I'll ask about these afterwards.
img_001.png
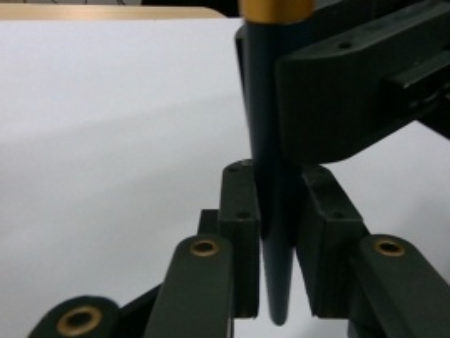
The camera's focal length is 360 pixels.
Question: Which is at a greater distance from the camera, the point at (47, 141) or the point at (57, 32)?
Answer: the point at (57, 32)

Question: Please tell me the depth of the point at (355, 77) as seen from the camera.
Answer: 0.064m

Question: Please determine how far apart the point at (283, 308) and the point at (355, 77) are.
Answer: 0.081m

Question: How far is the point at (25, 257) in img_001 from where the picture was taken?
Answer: 0.190m

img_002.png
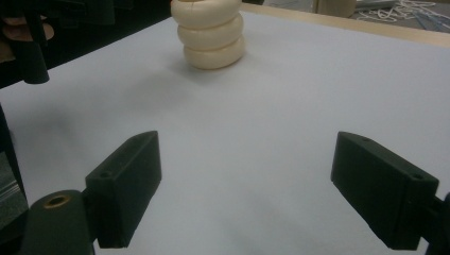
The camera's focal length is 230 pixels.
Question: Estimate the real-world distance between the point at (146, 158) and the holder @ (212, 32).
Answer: 0.274m

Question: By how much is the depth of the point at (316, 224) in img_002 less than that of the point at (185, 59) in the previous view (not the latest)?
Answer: 0.250m

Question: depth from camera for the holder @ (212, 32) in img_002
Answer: 0.320m

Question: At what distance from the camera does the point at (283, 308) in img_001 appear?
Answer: 0.116m

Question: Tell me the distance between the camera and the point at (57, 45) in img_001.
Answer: 0.365m

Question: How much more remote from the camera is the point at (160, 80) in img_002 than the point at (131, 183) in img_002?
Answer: 0.291m

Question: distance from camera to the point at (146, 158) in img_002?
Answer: 0.087m

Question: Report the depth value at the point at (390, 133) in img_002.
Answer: 0.226m

